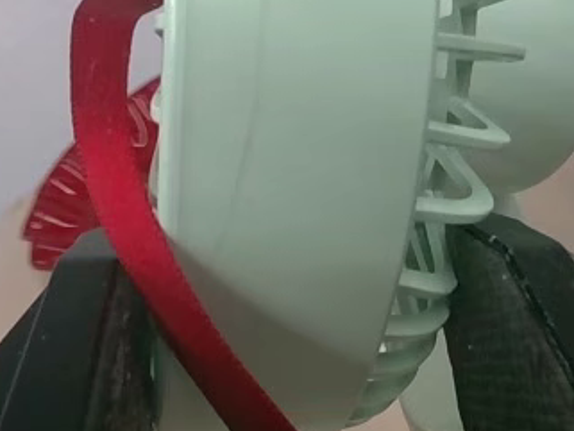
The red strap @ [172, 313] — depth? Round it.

About 0.07 m.

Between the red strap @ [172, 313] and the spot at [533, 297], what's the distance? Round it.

About 0.04 m.

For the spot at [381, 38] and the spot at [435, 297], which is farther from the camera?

The spot at [435, 297].

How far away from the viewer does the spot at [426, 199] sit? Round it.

About 0.08 m.

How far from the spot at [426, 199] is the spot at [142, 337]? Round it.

About 0.03 m.

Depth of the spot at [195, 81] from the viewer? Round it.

About 0.07 m.

